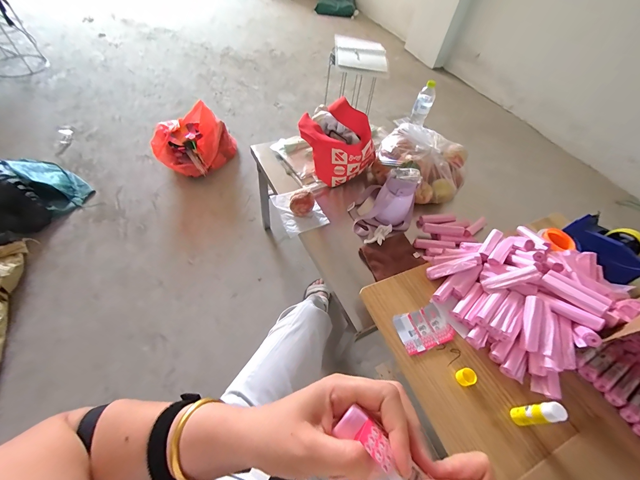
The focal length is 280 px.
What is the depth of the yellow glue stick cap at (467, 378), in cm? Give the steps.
Endpoints: (454, 377), (477, 377)
Actual size ≈ 4.7 cm
Apparent size = 477 - 454 = 23 px
Depth = focal length · actual size / apparent size = 280 · 4.7 / 23 = 57.2 cm
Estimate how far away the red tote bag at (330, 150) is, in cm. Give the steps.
Endpoints: (327, 107), (354, 177)
Actual size ≈ 24.6 cm
Apparent size = √((354 - 327)² + (177 - 107)²) = 75 px
Depth = focal length · actual size / apparent size = 280 · 24.6 / 75 = 91.8 cm
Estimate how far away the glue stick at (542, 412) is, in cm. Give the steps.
Endpoints: (510, 417), (566, 410)
Actual size ≈ 10.6 cm
Apparent size = √((566 - 510)² + (417 - 410)²) = 56 px
Depth = focal length · actual size / apparent size = 280 · 10.6 / 56 = 53.0 cm
